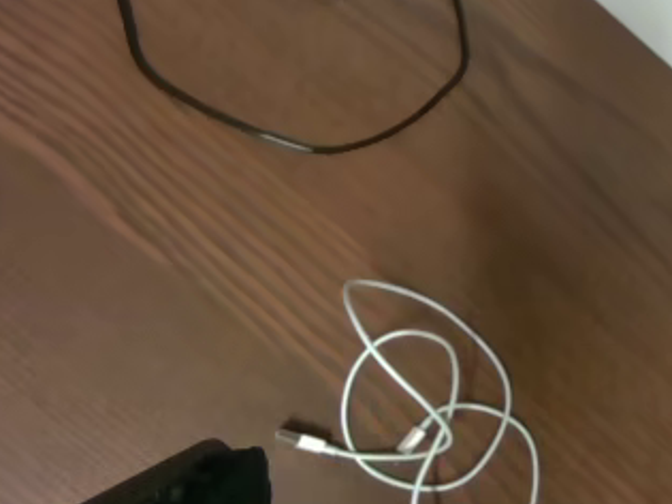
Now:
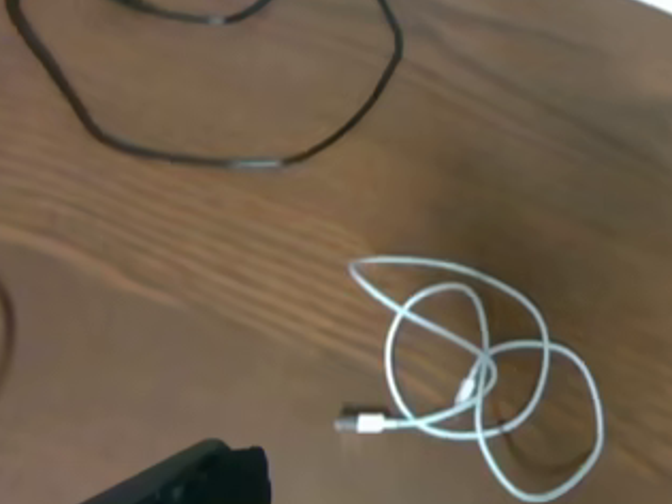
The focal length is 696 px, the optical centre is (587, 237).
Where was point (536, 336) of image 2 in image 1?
[499, 405]
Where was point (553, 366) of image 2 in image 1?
[505, 440]
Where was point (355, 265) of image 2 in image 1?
[348, 284]
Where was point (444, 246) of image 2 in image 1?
[442, 287]
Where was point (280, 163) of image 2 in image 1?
[309, 149]
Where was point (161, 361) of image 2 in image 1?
[125, 315]
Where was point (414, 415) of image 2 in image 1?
[356, 449]
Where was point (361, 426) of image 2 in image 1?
[301, 443]
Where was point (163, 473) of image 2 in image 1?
on the gripper
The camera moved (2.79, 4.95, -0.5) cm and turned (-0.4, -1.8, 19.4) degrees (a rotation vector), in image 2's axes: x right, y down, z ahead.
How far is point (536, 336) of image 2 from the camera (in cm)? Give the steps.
Match in image 1: (499, 405)
Lens distortion: small
Without the rotation = (499, 405) rotated by (0.4, 1.8, -19.4) degrees = (581, 416)
Shift in y = 416 - 336 = 80 px
Pixels from centre = 416 - 237 = 179 px
Depth = (focal length * move down - pixels from centre * move ahead) / shift = (696 * 4.95 - 179 * (-0.5)) / 80 = (3445.2 - (-89.5)) / 80 = 3534.7 / 80 = 44.2 cm
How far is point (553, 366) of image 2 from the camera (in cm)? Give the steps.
Match in image 1: (505, 440)
Lens distortion: small
Without the rotation = (505, 440) rotated by (0.4, 1.8, -19.4) degrees = (598, 446)
Shift in y = 446 - 366 = 80 px
Pixels from centre = 446 - 237 = 209 px
Depth = (focal length * move down - pixels from centre * move ahead) / shift = (696 * 4.95 - 209 * (-0.5)) / 80 = (3445.2 - (-104.5)) / 80 = 3549.7 / 80 = 44.4 cm
